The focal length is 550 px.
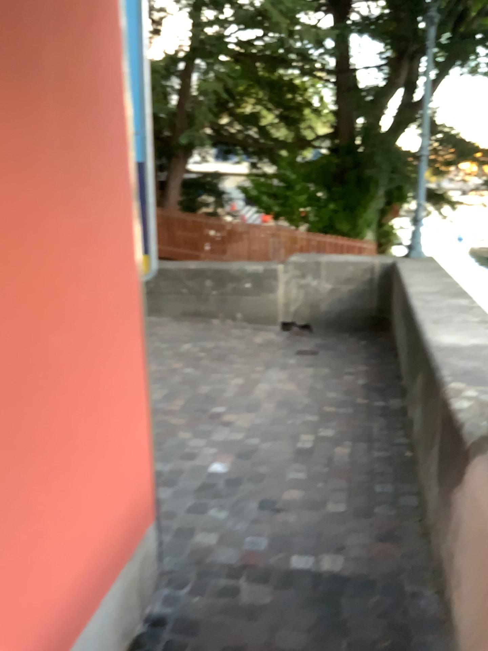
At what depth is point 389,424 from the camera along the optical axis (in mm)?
3391

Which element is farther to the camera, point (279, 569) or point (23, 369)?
point (279, 569)

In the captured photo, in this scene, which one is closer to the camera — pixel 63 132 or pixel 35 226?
pixel 35 226

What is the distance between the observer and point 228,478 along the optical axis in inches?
109

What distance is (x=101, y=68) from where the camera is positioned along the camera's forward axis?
1442 millimetres

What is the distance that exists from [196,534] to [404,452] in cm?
129

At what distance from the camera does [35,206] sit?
3.87 ft

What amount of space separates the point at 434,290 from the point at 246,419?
1.71 meters

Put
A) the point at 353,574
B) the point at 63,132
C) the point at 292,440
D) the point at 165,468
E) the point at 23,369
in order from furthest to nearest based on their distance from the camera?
the point at 292,440, the point at 165,468, the point at 353,574, the point at 63,132, the point at 23,369

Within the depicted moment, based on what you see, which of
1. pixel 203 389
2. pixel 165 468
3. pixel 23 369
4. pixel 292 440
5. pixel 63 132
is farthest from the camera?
pixel 203 389

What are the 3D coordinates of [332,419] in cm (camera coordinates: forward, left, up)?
(349, -57, -65)

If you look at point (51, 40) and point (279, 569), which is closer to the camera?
point (51, 40)

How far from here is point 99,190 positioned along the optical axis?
4.81 feet

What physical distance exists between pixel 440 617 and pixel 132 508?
1.08 m

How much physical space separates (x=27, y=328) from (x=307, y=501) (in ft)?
5.86

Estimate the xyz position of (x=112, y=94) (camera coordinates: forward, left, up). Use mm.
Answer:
(1500, 359, 614)

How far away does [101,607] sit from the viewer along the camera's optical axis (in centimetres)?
157

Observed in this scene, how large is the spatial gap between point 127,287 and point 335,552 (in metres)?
1.35

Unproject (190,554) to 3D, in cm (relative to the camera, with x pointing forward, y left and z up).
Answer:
(218, 21, -94)

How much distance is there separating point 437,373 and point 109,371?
1.32 metres

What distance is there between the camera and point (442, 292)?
3.88 metres

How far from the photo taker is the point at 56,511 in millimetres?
1297

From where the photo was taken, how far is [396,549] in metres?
2.19
